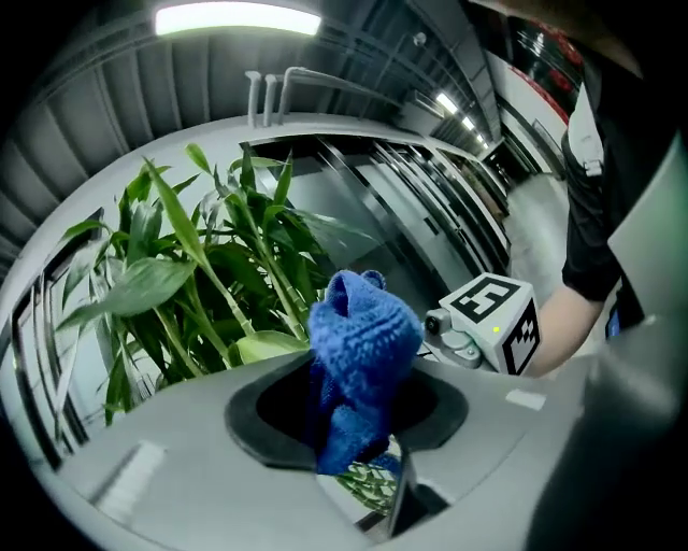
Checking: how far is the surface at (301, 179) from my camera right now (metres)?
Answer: 1.12
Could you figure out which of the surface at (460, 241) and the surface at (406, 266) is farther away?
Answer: surface at (460, 241)
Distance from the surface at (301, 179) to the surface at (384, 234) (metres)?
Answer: 0.76
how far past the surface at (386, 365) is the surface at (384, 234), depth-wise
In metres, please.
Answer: 1.13
